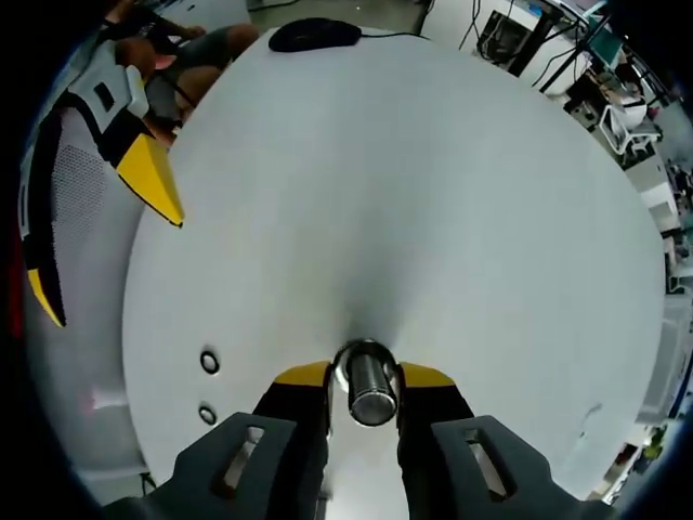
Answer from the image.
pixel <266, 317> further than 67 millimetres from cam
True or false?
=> True.
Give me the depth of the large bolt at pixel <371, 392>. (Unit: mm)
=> Around 74 millimetres.
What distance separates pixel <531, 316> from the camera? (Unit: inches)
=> Around 5.7 inches.
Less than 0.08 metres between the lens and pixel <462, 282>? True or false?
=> False.
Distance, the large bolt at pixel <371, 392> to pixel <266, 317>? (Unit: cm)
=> Around 9.3 centimetres.
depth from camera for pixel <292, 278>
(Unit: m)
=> Around 0.144 metres.
